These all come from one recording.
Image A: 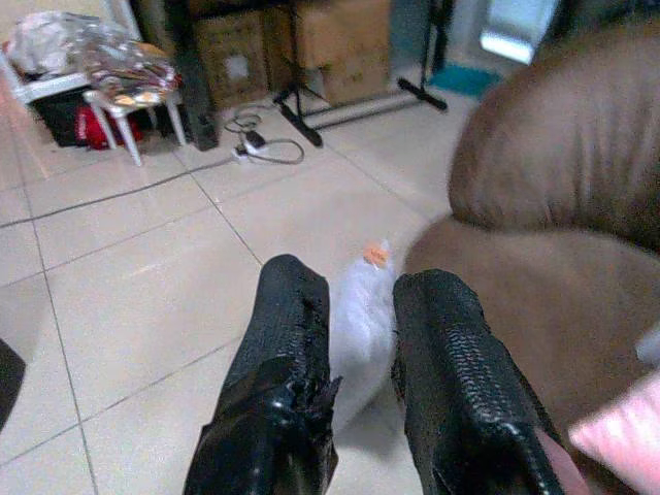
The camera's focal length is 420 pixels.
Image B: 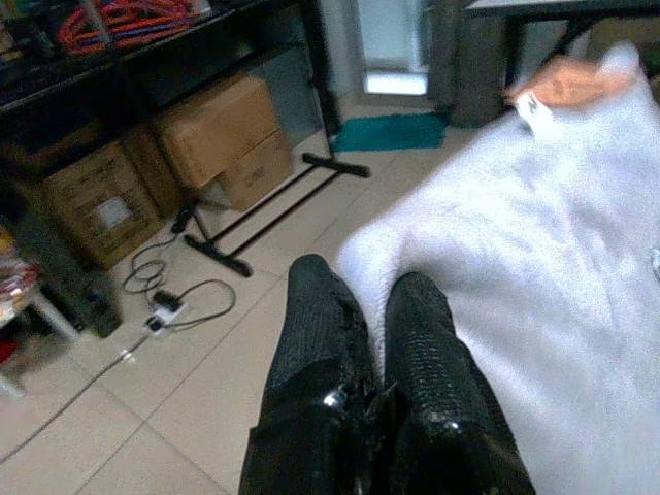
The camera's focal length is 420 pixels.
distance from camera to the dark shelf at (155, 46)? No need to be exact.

The dark shelf at (155, 46) appears at a camera distance of 110 cm.

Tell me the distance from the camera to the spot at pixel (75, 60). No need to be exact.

From the look of it, the spot at pixel (75, 60) is 106 cm from the camera.

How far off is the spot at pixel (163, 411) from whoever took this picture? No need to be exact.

Looking through the camera, the spot at pixel (163, 411) is about 100 cm away.

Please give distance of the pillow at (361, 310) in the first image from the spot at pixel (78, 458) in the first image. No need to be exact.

The segment joining the pillow at (361, 310) in the first image and the spot at pixel (78, 458) in the first image has a length of 67 cm.

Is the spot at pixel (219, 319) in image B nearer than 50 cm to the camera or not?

nope

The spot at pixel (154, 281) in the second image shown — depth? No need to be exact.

The depth at the spot at pixel (154, 281) in the second image shown is 136 cm.

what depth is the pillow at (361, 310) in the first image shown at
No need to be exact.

The pillow at (361, 310) in the first image shown has a depth from the camera of 64 cm.

